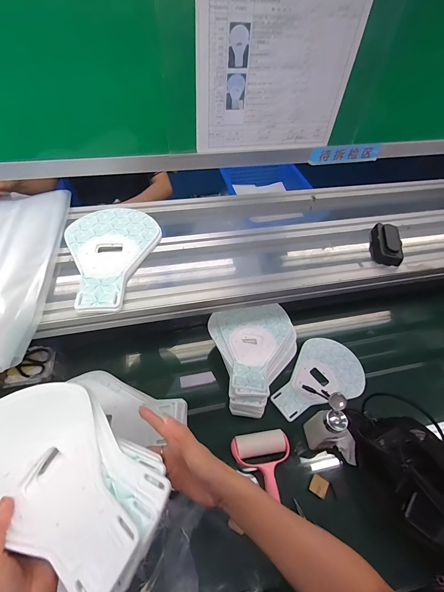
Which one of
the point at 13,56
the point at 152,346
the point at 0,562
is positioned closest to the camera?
the point at 0,562

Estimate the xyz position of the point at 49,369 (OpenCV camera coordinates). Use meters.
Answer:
(-0.414, 0.176, 0.696)

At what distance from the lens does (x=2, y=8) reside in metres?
0.618

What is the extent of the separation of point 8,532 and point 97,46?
93.0cm

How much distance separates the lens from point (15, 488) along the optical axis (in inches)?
12.27

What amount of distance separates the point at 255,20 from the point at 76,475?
55.5 cm

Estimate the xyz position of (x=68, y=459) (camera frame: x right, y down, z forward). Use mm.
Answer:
(-175, 187, 331)

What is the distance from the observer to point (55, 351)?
711 millimetres

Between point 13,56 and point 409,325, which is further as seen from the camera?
point 409,325

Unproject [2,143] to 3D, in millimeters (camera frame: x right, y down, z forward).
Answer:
(-539, -373, 709)

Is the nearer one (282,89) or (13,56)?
(282,89)

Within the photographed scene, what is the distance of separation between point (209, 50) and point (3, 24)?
2.021 feet

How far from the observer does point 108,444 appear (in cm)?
33.4

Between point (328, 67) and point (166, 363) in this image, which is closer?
point (328, 67)

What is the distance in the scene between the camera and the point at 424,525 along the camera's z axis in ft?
1.647

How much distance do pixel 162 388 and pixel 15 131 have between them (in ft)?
2.873

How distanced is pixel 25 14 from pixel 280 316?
0.883m

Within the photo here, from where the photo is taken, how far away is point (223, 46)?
0.349 metres

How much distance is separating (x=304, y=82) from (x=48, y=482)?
59.1 centimetres

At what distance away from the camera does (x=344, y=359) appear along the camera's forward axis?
0.759 meters

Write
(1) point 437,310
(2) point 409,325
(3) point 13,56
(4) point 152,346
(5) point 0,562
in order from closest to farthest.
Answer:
(5) point 0,562, (3) point 13,56, (4) point 152,346, (1) point 437,310, (2) point 409,325

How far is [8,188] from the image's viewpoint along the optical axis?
3.057ft

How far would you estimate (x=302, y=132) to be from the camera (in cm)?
45.1
